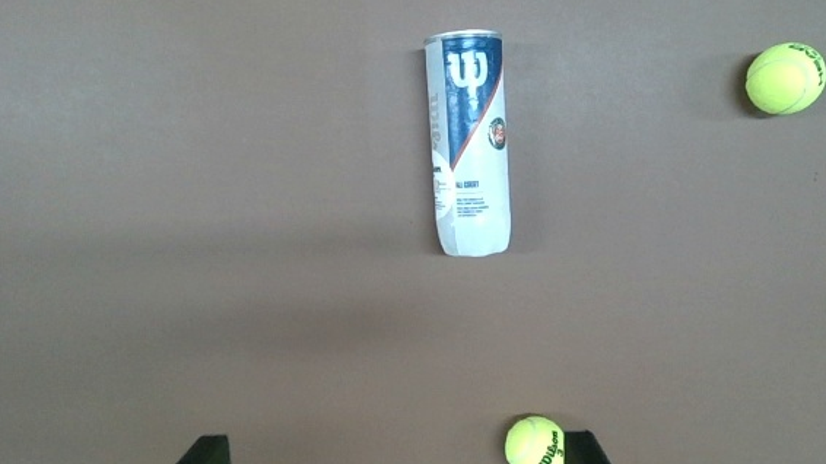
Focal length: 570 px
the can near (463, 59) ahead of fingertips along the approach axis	0.37 metres
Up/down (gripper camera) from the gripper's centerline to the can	up
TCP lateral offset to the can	right: 0.04 metres
